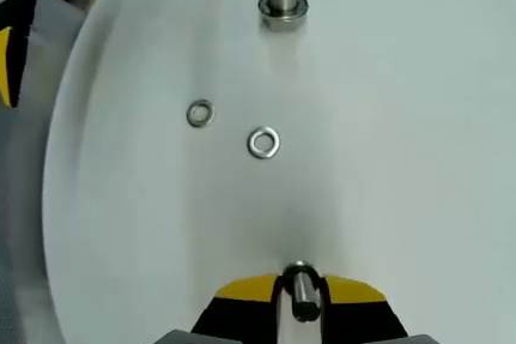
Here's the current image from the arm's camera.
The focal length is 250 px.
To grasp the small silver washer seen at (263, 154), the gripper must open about 1.8 cm.
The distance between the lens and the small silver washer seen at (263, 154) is 14.7 cm.
